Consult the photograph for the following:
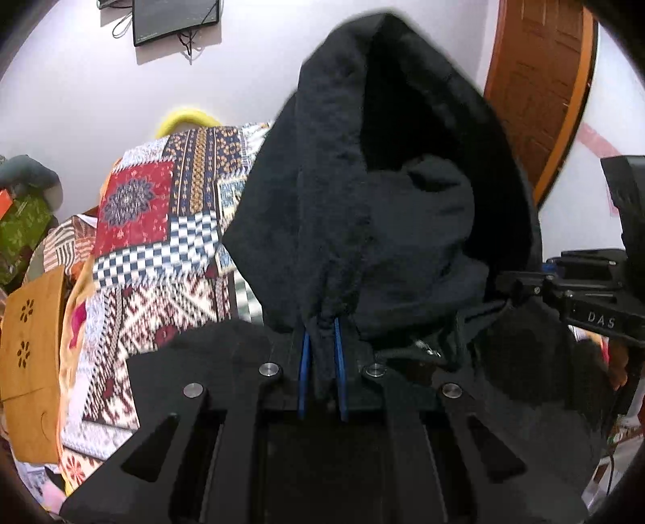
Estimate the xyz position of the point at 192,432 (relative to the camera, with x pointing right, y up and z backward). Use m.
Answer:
(-0.034, -0.045, -0.046)

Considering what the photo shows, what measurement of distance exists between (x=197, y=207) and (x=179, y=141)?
22.9 cm

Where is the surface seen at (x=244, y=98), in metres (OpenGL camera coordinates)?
(-0.409, 0.832, -1.033)

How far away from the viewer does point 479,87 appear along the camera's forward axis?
4.382 ft

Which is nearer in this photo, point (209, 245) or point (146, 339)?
point (146, 339)

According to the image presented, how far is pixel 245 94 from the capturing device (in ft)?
3.33

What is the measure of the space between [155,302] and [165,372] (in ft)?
0.45

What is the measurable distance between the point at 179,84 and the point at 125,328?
117.3 cm

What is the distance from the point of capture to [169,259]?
0.32 metres

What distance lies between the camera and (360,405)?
6.3cm

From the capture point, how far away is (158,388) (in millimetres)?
178

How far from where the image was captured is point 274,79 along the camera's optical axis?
1.01 metres

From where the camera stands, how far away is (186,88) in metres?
0.85

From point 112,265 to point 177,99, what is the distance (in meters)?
1.06

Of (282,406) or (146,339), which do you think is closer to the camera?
(282,406)

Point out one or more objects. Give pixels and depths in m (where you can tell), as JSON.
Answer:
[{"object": "wall screen", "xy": [177, 17]}, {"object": "wooden door", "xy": [536, 81]}, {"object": "tan cut-out box", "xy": [30, 355]}, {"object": "patchwork bedspread", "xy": [161, 225], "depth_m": 0.348}, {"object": "large black hooded garment", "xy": [395, 210]}]

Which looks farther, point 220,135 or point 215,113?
point 215,113

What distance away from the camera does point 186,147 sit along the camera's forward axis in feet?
1.50
